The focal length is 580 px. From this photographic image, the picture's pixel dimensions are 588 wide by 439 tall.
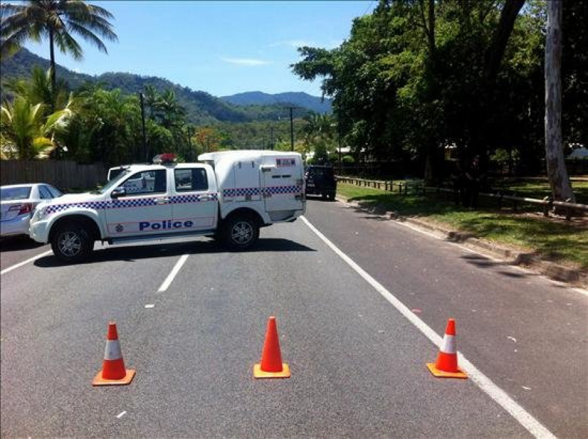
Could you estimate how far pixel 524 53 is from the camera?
23297 millimetres

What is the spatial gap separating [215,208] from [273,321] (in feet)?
23.0

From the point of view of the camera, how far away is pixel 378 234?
15938 millimetres

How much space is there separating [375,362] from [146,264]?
6.43 meters

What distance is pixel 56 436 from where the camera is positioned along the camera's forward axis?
156 inches

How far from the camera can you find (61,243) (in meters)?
10.9

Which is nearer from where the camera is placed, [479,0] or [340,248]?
[340,248]

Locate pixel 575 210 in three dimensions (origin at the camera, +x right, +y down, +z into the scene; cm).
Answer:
(743, -25, 1525)

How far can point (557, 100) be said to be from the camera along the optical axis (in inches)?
602

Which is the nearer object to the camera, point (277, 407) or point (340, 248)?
point (277, 407)

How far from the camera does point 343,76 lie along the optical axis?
2962 cm

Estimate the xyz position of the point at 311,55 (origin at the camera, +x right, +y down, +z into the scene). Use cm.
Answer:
(122, -1118, 3938)

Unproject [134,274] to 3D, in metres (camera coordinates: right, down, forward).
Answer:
(-2.69, 0.93, 9.73)

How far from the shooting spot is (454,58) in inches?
875

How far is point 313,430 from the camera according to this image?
13.6 feet

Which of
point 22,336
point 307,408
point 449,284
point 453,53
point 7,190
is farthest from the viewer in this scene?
point 453,53

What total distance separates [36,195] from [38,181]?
15.3 ft

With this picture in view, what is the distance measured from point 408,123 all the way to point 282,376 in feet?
65.3

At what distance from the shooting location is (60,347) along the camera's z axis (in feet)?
18.9

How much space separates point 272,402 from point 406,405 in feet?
3.44

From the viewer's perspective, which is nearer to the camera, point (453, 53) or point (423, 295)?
point (423, 295)

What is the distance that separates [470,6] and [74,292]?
2121 centimetres

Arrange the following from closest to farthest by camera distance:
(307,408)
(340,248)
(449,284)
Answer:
(307,408) → (449,284) → (340,248)
